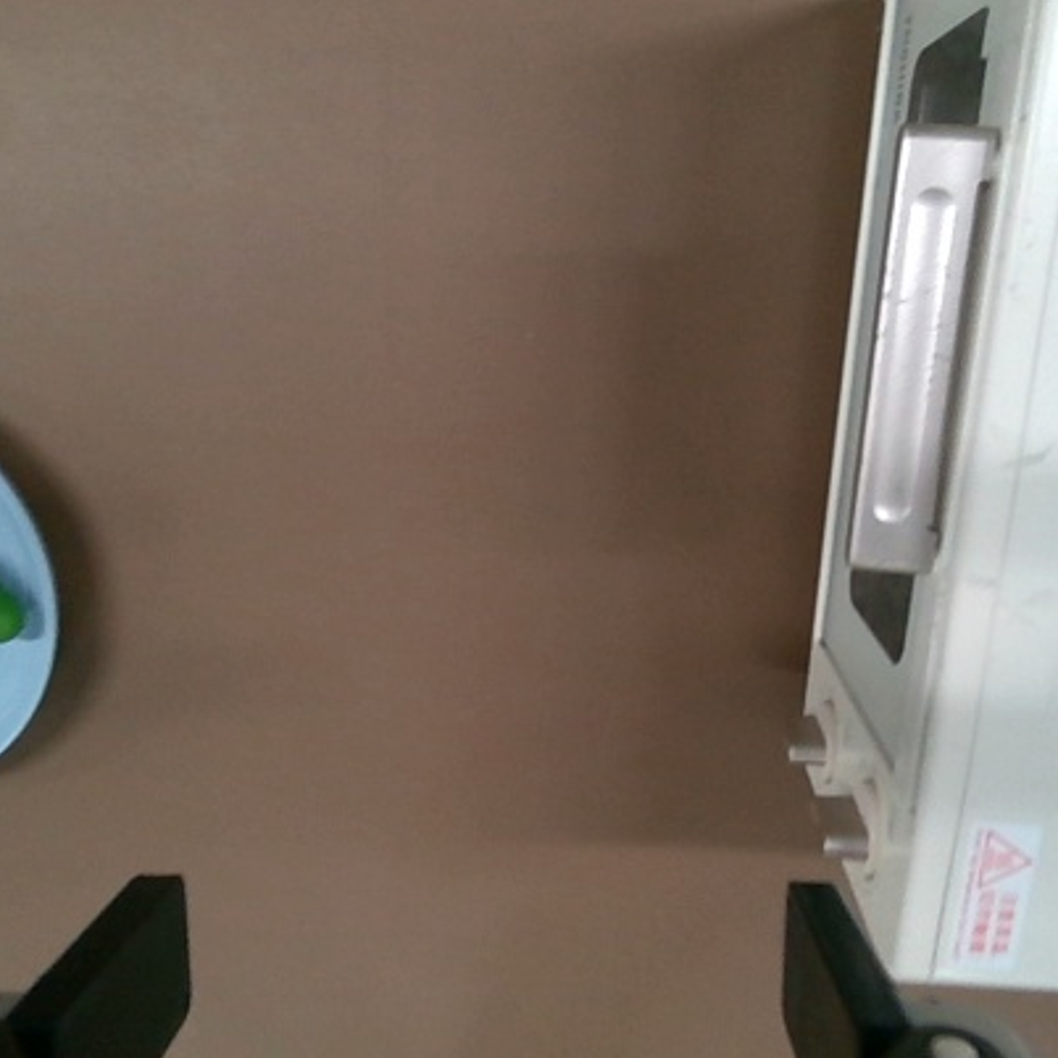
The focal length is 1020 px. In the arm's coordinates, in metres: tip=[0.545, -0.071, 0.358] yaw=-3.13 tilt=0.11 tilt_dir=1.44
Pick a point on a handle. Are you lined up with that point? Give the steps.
Handle: pixel (940, 161)
Where the gripper would land: (564, 466)
Offset right in the image ≈ 0.114 m
Offset up in the image ≈ 0.121 m
Image right, in the arm's axes = (cos(yaw), sin(yaw)) = (cos(-3.13), sin(-3.13)) = (-1.000, -0.012)
Image up, in the arm's axes = (-sin(yaw), cos(yaw)) = (0.012, -1.000)
Move = offset right * image right + offset up * image up = 0.114 * (-1.000, -0.012) + 0.121 * (0.012, -1.000) = (-0.113, -0.122) m
New position = tip + move = (0.545, -0.071) + (-0.113, -0.122) = (0.432, -0.193) m
Distance to move = sqrt((-0.113)^2 + (-0.122)^2) = 0.166 m
Lined up (within 0.02 m)? 0.166 >= 0.02, so no
